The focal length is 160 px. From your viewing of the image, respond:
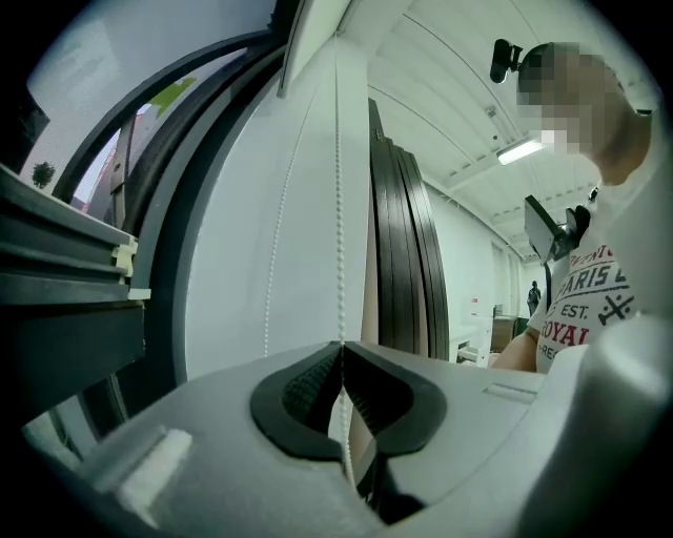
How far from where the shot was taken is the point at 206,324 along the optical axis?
0.520ft

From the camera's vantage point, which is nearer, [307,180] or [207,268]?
[207,268]

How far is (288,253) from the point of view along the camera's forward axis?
0.208m

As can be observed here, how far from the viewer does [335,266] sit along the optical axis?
0.751ft

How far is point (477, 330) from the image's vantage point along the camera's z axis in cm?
150.7

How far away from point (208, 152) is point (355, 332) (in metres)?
0.333

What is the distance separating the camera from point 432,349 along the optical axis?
504 millimetres

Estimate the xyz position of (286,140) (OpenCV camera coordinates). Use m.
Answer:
(-0.090, -0.221, 0.225)

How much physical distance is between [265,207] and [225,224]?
0.059 metres

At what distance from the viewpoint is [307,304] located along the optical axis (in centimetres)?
20.9

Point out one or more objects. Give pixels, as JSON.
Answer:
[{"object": "chain", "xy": [340, 213]}]

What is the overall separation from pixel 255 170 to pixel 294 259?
0.495ft

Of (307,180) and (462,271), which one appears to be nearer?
(307,180)

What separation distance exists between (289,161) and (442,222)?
2.667 meters

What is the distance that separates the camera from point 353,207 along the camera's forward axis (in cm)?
25.3

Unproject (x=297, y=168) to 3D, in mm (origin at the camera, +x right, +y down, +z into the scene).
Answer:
(-67, -159, 226)

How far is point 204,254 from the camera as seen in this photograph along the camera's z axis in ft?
0.547

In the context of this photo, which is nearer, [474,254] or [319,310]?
[319,310]
